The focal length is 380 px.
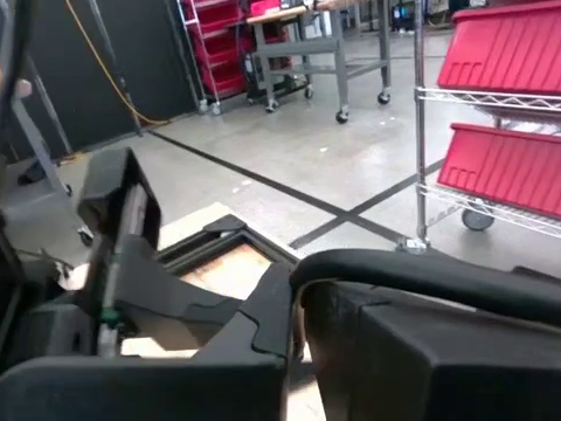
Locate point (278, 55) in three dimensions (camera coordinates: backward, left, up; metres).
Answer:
(-3.949, 0.025, 1.610)

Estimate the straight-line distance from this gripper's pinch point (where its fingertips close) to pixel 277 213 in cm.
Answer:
212.7

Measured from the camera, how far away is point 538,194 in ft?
3.610

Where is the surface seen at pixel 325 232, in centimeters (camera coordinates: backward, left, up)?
(-197.1, -22.7, -11.2)

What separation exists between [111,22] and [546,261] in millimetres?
4320

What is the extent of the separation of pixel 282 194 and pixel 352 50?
2772 mm

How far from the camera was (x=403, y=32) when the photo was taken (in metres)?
5.311

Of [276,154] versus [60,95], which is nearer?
[276,154]

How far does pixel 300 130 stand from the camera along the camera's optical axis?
348.6 centimetres

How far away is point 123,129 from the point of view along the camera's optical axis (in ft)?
14.050

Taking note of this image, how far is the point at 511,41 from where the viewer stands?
1017 mm

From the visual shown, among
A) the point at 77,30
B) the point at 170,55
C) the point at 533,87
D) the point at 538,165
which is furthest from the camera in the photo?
the point at 170,55

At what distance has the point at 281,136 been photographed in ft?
11.356

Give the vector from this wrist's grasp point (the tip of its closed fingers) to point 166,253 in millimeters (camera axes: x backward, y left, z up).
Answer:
(-506, 192, -52)

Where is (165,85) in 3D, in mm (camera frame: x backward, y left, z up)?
(-4490, 1398, 1505)

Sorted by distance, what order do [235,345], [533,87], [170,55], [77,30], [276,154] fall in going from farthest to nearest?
1. [170,55]
2. [77,30]
3. [276,154]
4. [533,87]
5. [235,345]

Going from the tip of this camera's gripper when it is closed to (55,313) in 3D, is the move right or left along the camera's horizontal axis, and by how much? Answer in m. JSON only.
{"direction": "left", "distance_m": 0.083}

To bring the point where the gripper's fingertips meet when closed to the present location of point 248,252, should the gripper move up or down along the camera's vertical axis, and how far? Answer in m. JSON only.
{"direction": "down", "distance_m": 0.048}

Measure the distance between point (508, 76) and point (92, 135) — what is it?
409.3cm

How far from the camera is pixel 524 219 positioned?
113.4 cm

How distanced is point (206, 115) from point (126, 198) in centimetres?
477.2

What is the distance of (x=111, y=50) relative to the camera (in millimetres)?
3995

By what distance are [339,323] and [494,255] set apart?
68.37 inches

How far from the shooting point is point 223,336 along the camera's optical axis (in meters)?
0.063

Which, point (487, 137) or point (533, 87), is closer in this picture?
point (533, 87)

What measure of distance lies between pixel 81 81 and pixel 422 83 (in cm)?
381.0

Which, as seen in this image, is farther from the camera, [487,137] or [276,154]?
[276,154]
